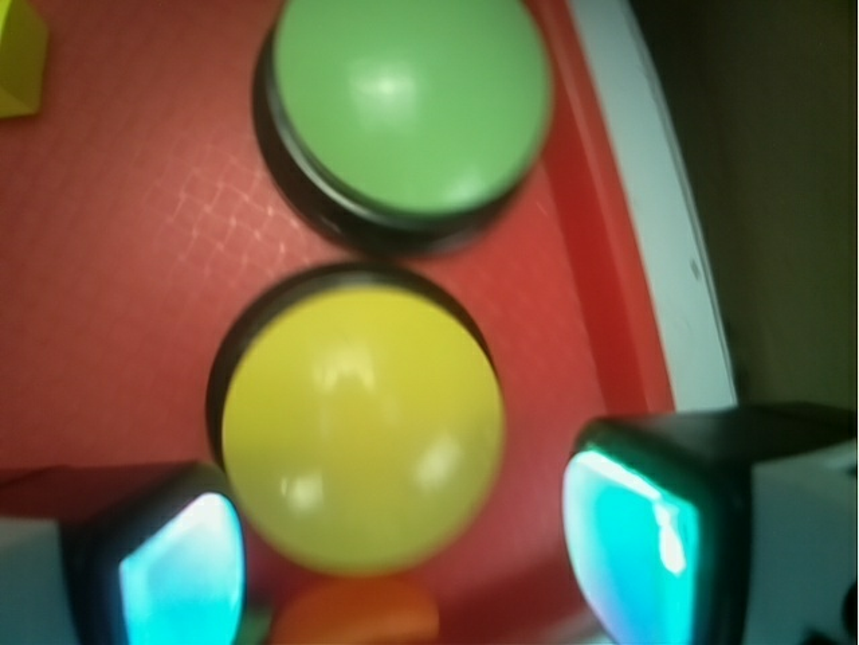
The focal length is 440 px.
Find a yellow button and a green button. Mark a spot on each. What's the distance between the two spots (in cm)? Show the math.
Yellow button: pixel (363, 426), depth ≈ 10.6 cm
Green button: pixel (416, 100), depth ≈ 10.6 cm
Gap in the image plane ≈ 8.0 cm
Depth gap = 10.6 − 10.6 = 0.0 cm
Straight-line distance = √(gap in the image plane² + depth gap²) = √(8.0² + 0.0²) = 8.0 cm
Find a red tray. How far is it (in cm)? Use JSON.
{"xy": [148, 225], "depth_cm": 13.1}
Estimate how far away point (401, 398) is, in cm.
10.8
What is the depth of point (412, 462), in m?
0.11
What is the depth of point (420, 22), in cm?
10.5
